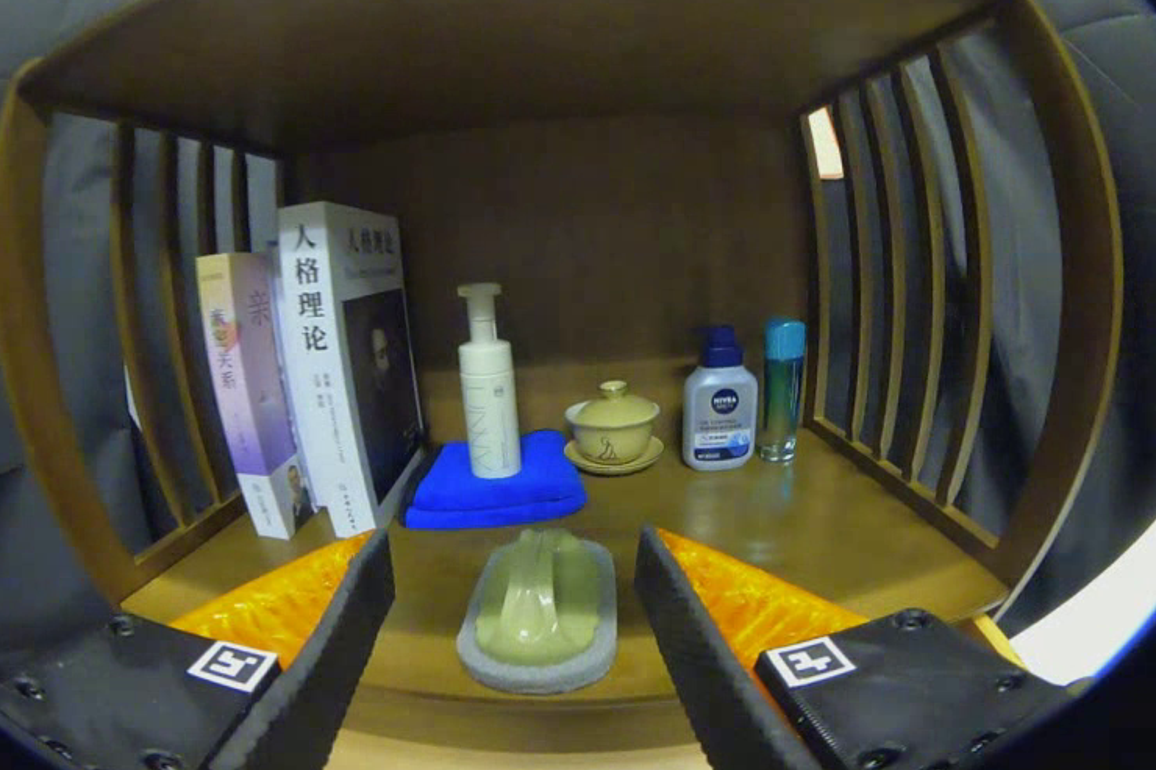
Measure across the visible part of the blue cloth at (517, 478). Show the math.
Real size ≈ 12.4 cm
Edge pixels: (414, 494), (576, 470)
Apparent size = √((576 − 414)² + (494 − 470)²) = 164 px
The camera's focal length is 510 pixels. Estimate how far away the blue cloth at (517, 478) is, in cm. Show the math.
Distance = focal length × real size ÷ apparent size = 510 × 12.4 ÷ 164 = 38.6 cm
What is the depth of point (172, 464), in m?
0.29
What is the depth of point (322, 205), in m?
0.29
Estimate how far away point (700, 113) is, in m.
0.43
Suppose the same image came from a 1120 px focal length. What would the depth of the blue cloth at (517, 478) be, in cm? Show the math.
Distance = focal length × real size ÷ apparent size = 1120 × 12.4 ÷ 164 = 84.7 cm
